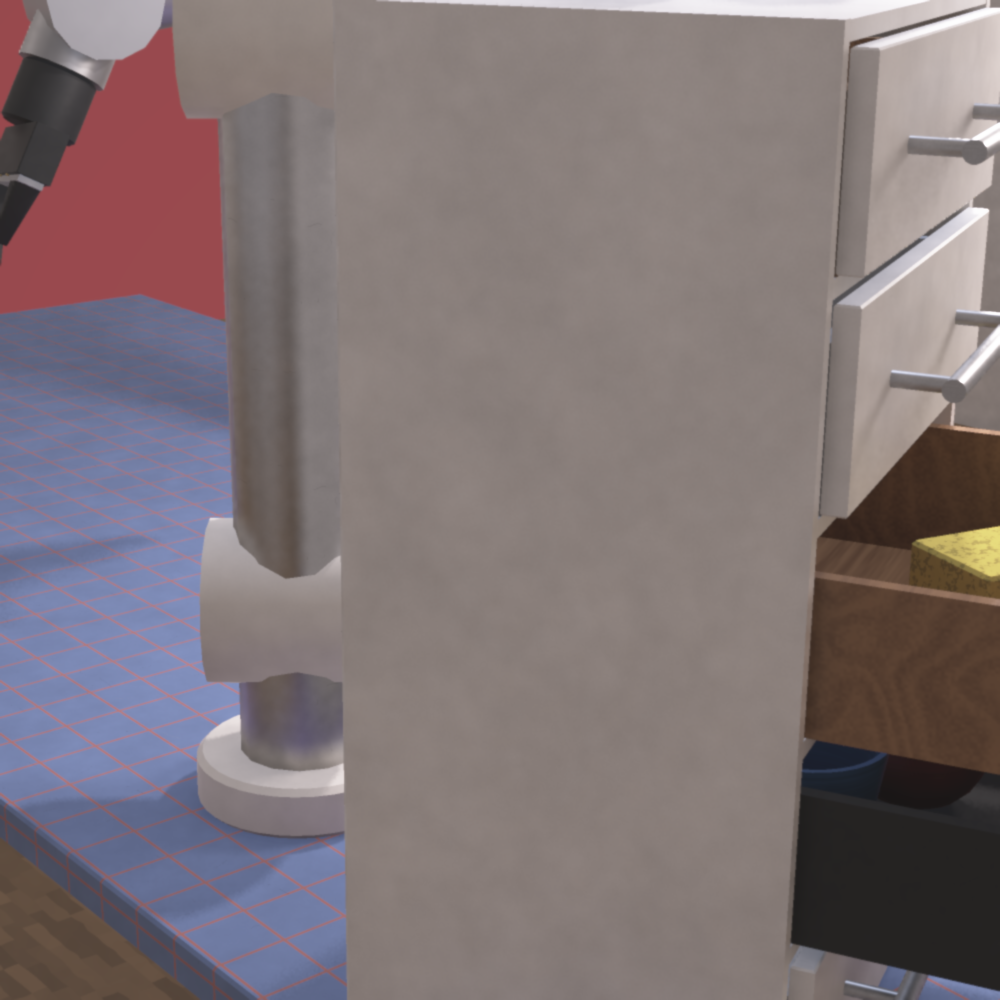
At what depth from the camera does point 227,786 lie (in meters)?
1.235

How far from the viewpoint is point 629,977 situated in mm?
926

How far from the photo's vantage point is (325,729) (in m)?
1.242

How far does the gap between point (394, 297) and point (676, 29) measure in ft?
0.586

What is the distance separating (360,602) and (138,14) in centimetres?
86.2

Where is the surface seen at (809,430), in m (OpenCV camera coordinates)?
(0.130, -0.029, 0.813)

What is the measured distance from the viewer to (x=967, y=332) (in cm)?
103.6

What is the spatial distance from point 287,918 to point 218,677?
170mm

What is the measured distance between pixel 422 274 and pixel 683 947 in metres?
0.336

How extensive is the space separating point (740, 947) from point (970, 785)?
0.181m

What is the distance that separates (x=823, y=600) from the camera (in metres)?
0.848

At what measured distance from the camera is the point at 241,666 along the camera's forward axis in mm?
1219

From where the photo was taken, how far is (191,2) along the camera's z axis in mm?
1075

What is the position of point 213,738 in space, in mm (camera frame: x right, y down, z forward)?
(-191, 159, 1292)

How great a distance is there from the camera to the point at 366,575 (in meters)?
0.924

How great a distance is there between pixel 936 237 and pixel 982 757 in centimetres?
27.0

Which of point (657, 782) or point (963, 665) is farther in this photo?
point (657, 782)

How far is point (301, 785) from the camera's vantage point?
122.8 centimetres

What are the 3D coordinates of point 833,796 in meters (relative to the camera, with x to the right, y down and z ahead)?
(0.151, 0.134, 0.877)
